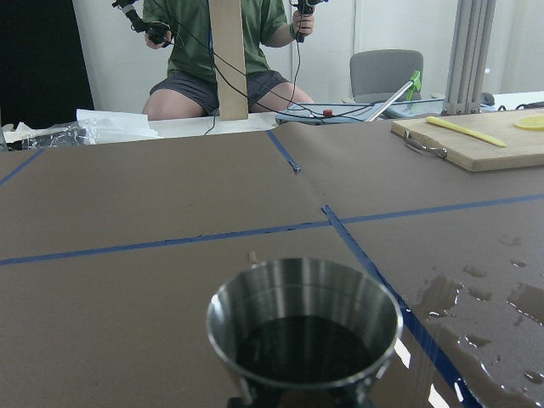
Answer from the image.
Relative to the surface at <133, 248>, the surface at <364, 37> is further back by 2243 mm.
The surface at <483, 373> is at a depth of 222 mm.
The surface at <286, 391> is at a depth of 101 mm.
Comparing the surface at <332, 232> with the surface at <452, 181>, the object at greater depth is the surface at <452, 181>.
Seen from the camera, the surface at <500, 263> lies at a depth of 320 mm.
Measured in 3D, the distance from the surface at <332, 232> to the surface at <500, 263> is 142 mm.
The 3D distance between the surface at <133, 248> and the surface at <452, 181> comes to 374 mm.
